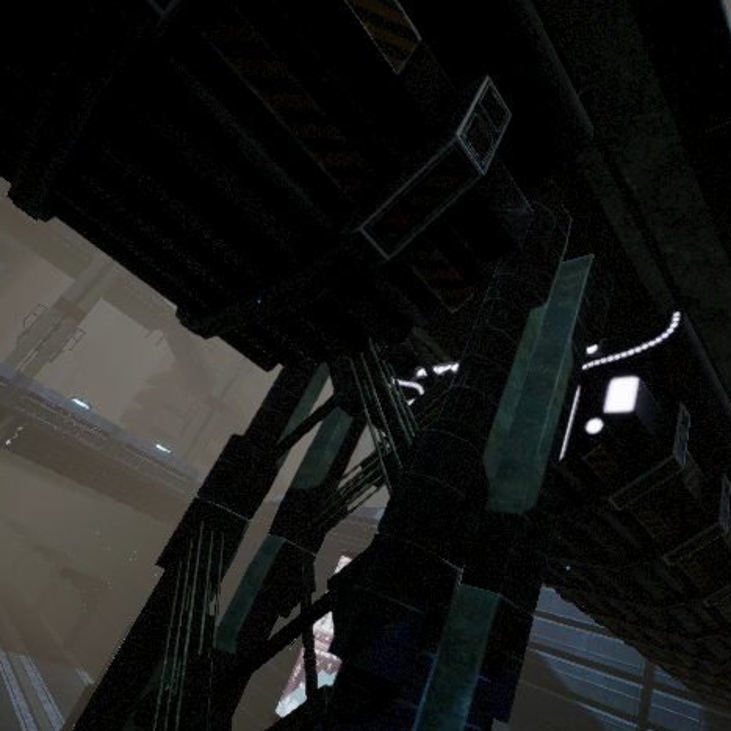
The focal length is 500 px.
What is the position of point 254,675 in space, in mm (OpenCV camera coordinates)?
(-4908, 14161, 22698)

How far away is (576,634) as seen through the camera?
1401 centimetres

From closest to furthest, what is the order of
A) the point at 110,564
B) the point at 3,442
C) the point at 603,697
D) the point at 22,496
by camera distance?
the point at 603,697
the point at 3,442
the point at 110,564
the point at 22,496

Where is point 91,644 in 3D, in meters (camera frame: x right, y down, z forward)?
(-19.06, 19.84, 36.57)

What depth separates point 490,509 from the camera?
3.40 metres

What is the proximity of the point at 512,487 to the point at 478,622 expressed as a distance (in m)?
0.90

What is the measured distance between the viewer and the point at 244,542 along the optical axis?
30.2 m

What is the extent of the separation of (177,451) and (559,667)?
39.6m

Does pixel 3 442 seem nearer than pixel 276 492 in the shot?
Yes

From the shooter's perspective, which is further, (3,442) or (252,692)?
(3,442)

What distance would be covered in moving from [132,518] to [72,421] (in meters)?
16.9

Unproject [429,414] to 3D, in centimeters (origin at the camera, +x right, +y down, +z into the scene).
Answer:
(66, 49, 486)

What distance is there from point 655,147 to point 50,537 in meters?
71.4

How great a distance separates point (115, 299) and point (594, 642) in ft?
160

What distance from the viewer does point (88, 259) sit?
46327mm

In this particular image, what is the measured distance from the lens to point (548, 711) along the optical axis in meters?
13.3

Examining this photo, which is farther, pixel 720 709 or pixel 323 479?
pixel 720 709

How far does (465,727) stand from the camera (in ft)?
8.77

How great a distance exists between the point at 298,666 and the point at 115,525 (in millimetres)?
33435

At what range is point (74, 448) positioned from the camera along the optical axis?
32.2 m

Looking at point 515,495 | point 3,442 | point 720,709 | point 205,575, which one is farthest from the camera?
point 3,442

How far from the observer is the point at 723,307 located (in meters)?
4.21

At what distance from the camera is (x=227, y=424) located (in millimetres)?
54075
